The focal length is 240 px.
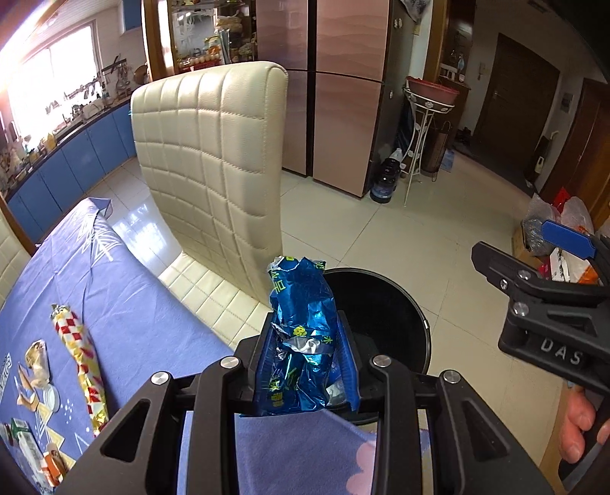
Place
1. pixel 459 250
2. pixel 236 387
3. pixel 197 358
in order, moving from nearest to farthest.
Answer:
pixel 236 387
pixel 197 358
pixel 459 250

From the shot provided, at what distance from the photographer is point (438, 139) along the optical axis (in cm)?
145.1

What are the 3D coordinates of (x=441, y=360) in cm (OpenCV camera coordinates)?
(62.5, 46.6, 86.7)

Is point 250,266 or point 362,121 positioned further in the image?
point 362,121

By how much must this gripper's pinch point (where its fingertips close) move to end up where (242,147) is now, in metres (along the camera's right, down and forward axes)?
(-0.070, -0.159, 0.105)

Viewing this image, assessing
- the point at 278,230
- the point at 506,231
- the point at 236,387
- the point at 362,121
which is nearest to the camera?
the point at 236,387

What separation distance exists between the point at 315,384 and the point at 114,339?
0.254 m

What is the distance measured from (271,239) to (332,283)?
11.1cm

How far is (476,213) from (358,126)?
1.218 m

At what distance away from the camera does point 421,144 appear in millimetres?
1333

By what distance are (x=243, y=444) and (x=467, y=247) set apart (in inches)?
63.59

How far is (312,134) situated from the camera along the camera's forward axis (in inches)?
52.72

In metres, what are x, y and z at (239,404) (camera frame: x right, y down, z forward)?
(-0.020, 0.046, 0.061)

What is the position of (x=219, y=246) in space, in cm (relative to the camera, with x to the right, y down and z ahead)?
(-17.6, -2.5, 45.8)

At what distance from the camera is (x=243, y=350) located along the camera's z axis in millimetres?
86

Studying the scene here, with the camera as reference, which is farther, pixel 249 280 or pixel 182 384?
pixel 249 280

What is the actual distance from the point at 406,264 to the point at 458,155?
2.060m

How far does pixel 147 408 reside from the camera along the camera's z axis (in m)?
0.049

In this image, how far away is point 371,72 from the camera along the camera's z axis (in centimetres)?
84.3

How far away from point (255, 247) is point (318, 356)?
0.277 metres

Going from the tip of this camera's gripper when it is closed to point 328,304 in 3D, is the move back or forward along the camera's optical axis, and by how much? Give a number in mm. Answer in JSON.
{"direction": "back", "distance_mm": 24}

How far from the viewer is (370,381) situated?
0.226 ft

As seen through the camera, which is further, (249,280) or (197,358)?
(249,280)

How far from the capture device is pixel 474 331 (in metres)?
0.941

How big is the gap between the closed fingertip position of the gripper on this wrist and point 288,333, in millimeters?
34

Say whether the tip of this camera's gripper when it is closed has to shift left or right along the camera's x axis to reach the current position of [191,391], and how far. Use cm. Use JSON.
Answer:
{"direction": "left", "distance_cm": 3.8}

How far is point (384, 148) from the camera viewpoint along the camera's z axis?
1.390 m
